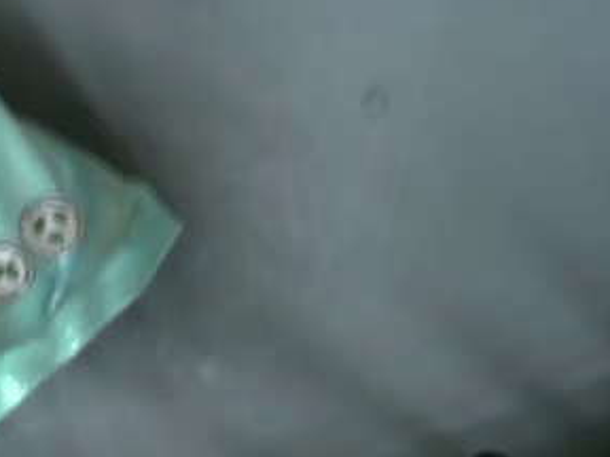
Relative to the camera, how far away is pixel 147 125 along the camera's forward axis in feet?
0.54

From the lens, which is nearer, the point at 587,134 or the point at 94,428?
the point at 94,428

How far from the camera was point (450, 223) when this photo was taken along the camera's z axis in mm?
198

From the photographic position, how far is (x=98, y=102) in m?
0.16

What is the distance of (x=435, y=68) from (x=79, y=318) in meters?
0.11

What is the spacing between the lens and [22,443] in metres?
0.17

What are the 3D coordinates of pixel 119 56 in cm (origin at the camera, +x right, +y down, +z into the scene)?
(-4.4, -4.1, 16.0)

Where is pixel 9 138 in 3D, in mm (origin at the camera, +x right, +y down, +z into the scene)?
(-60, -19, 133)

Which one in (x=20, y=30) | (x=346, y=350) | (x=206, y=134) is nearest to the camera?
(x=20, y=30)

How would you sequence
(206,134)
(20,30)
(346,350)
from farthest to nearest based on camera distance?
1. (346,350)
2. (206,134)
3. (20,30)

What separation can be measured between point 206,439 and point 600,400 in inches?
4.61

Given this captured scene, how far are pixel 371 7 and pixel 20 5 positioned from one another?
0.09 metres

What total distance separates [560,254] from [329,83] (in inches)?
3.31

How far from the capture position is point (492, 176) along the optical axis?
0.20m

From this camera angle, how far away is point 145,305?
17.3cm

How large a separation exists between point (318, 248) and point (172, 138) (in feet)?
0.16

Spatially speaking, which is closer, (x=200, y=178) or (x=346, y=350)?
(x=200, y=178)

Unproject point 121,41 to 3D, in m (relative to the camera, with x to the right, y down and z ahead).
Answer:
(-0.043, -0.045, 0.160)

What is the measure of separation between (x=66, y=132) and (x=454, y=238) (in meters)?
0.11

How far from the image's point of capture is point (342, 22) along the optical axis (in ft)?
0.58

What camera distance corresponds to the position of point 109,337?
0.561 feet

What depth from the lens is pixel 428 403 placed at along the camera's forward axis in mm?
206
